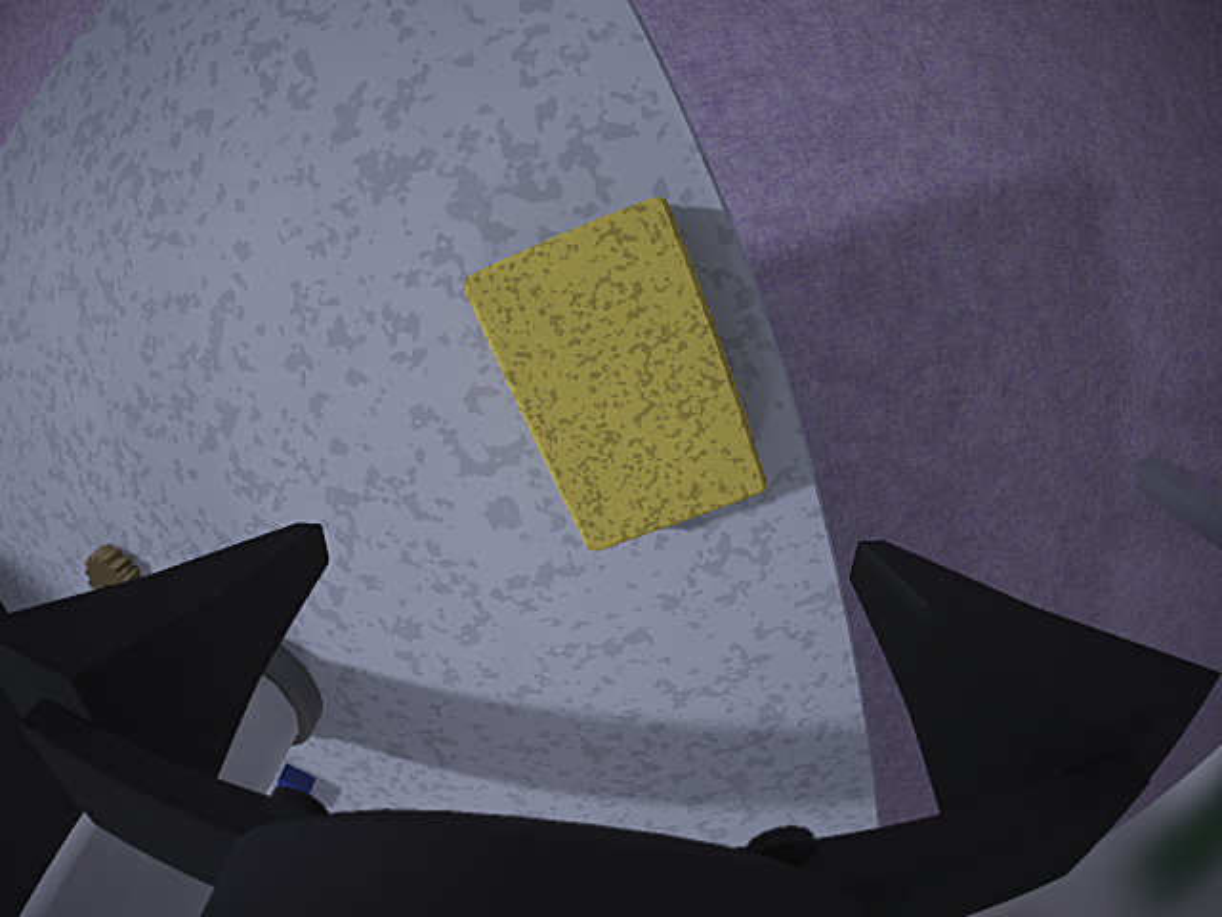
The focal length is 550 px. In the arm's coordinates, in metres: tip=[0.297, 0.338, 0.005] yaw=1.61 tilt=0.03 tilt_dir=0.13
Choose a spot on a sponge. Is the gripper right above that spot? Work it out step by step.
Sponge: at (619, 375)
Going straight down, the gripper lands at: (598, 418)
Error right in the picture ≈ 0.007 m
Error up in the picture ≈ 0.015 m
Picture right, in the arm's axes = (cos(yaw), sin(yaw)) = (cos(1.61), sin(1.61)) = (-0.039, 0.999)
Picture up, in the arm's axes = (-sin(yaw), cos(yaw)) = (-0.999, -0.039)
Move = error right · picture right + error up · picture up = 0.007 · (-0.039, 0.999) + 0.015 · (-0.999, -0.039) = (-0.015, 0.006) m
Target = tip + move = (0.297, 0.338) + (-0.015, 0.006) = (0.282, 0.344) m
Distance to move = √((-0.015)² + 0.006²) = 0.016 m
Lined up (within 0.02 m)? 0.016 < 0.02, so yes
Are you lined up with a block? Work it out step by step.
Block: at (294, 778)
Going straight down, the gripper lands at: (598, 418)
Error right in the picture ≈ -0.216 m
Error up in the picture ≈ -0.272 m
Picture right, in the arm's axes = (cos(yaw), sin(yaw)) = (cos(1.61), sin(1.61)) = (-0.039, 0.999)
Picture up, in the arm's axes = (-sin(yaw), cos(yaw)) = (-0.999, -0.039)
Move = error right · picture right + error up · picture up = -0.216 · (-0.039, 0.999) + (-0.272) · (-0.999, -0.039) = (0.280, -0.205) m
Target = tip + move = (0.297, 0.338) + (0.280, -0.205) = (0.577, 0.133) m
Distance to move = √(0.280² + (-0.205)²) = 0.347 m
Lined up (within 0.02 m)? 0.347 ≥ 0.02, so no
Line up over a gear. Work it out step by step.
Gear: at (109, 568)
Going straight down, the gripper lands at: (598, 418)
Error right in the picture ≈ -0.294 m
Error up in the picture ≈ -0.097 m
Picture right, in the arm's axes = (cos(yaw), sin(yaw)) = (cos(1.61), sin(1.61)) = (-0.039, 0.999)
Picture up, in the arm's axes = (-sin(yaw), cos(yaw)) = (-0.999, -0.039)
Move = error right · picture right + error up · picture up = -0.294 · (-0.039, 0.999) + (-0.097) · (-0.999, -0.039) = (0.108, -0.290) m
Target = tip + move = (0.297, 0.338) + (0.108, -0.290) = (0.405, 0.048) m
Distance to move = √(0.108² + (-0.290)²) = 0.309 m
Already lined up (within 0.02 m)? 0.309 ≥ 0.02, so no
